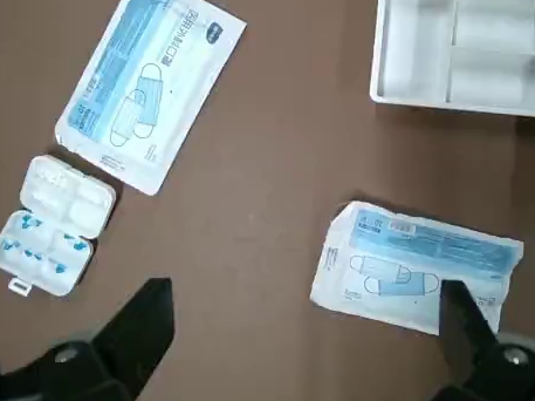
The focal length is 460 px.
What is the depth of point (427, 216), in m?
0.573
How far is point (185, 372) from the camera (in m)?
0.594
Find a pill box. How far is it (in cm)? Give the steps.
Position in the image: (43, 246)
Opposite edges: (22, 295), (78, 171)
Span in pixels = sqrt((78 - 22)^2 + (295 - 171)^2) = 136 px
Physical span: about 17.6 cm
Depth = focal length * physical span / span in pixels = 460 * 17.6 / 136 = 59.5 cm
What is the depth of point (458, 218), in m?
0.573
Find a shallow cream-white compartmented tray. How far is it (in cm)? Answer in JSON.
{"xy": [463, 47], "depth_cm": 54.6}
